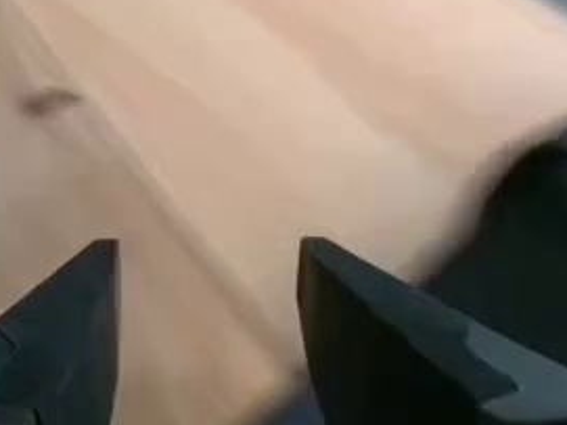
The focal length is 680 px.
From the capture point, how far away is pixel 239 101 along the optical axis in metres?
0.300

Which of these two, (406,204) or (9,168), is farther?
(9,168)

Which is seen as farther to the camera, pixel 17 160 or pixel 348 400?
pixel 17 160

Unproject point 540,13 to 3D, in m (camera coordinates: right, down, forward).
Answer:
(0.118, -0.093, 0.335)

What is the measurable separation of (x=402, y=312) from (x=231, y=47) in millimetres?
255

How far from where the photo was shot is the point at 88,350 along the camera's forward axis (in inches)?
2.91

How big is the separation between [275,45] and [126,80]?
0.072 meters

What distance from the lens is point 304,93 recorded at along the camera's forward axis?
302 millimetres

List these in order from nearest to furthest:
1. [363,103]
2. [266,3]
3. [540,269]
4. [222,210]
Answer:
1. [540,269]
2. [222,210]
3. [363,103]
4. [266,3]

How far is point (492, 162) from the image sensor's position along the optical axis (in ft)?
0.933

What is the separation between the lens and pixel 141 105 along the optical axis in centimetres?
29.8

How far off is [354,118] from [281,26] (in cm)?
6.7

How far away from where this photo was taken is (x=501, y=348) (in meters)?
0.076

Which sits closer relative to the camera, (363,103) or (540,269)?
(540,269)

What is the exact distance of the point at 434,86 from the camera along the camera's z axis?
0.307 m

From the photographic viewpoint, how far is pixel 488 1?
34.1 cm

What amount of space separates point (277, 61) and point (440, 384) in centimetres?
25.9

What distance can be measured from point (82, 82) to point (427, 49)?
15.9 centimetres

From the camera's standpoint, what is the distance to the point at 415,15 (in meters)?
0.334

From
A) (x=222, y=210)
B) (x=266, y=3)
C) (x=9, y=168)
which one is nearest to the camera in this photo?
(x=222, y=210)

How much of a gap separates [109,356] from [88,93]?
23.5 centimetres

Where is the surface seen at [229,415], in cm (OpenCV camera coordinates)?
(-3.0, 10.7, 37.1)

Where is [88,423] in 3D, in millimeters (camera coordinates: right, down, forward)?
(-22, 24, 78)
